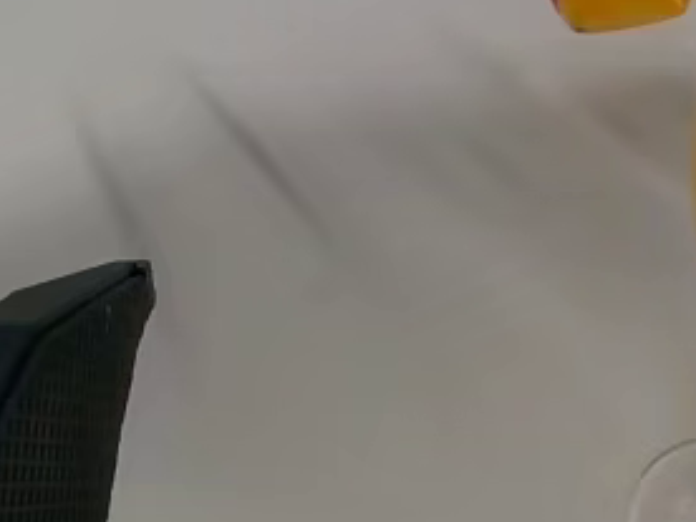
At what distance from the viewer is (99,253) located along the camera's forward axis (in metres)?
0.378

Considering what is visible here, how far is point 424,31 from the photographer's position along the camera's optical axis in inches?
19.53

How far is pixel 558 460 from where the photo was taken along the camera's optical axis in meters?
0.293

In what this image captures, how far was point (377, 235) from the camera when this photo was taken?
1.238 ft

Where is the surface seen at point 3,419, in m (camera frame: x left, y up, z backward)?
(0.024, -0.011, -0.070)

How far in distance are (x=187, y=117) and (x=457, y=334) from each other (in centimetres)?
18.2

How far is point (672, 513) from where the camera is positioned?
0.276m

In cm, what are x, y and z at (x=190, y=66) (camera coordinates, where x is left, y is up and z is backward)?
(7.7, 9.5, -48.2)

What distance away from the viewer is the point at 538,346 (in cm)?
32.8

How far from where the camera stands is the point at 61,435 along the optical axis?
8.0 cm

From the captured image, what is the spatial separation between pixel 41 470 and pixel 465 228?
1.017ft

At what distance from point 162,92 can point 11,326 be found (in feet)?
1.311

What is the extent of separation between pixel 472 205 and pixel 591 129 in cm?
7.3

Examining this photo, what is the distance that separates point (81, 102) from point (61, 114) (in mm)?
12

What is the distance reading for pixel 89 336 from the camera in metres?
0.087

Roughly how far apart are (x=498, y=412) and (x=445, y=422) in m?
0.017

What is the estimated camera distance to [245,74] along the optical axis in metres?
0.474

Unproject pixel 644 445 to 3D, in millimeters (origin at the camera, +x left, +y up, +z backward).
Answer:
(-88, -54, -295)
